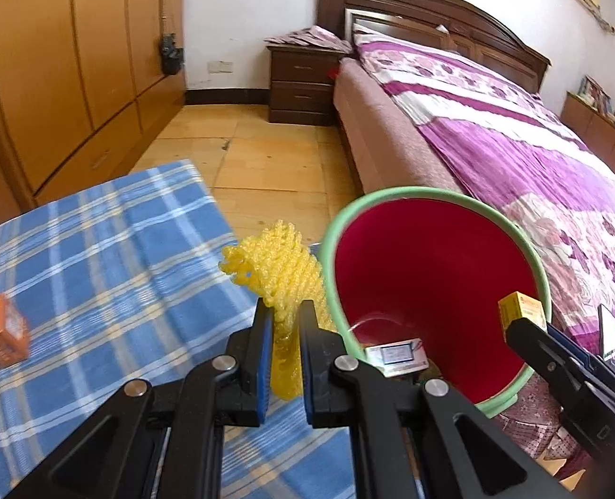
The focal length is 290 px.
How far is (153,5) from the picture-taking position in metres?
0.96

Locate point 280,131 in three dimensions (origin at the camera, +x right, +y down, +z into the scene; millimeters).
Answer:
(-156, -712, 1654)

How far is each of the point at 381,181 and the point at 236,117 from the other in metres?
1.29

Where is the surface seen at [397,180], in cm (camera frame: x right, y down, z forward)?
(24.9, -18.8, 76.0)

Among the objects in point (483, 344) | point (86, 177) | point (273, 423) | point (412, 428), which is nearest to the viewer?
point (412, 428)

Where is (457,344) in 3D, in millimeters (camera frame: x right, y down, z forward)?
(213, 136, 358)

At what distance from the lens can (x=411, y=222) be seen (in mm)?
328

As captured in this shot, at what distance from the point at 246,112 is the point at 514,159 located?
1712 mm

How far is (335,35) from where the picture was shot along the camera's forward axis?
153.9cm

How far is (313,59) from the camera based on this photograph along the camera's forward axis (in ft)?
4.68

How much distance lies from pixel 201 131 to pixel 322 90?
0.78m

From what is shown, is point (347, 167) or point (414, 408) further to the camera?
point (347, 167)

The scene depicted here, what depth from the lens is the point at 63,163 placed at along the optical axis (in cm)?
68.8

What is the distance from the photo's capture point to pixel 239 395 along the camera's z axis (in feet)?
0.22

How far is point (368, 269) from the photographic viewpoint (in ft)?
1.19

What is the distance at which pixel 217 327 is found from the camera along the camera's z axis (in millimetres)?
209

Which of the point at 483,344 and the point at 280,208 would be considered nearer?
the point at 483,344

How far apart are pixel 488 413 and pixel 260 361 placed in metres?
0.21

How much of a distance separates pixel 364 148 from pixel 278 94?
862mm

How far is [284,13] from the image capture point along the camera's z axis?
4.745ft

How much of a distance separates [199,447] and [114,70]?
1.37 m

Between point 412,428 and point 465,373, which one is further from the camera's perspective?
point 465,373

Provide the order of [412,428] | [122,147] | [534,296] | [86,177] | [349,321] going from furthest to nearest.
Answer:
[122,147], [86,177], [349,321], [534,296], [412,428]
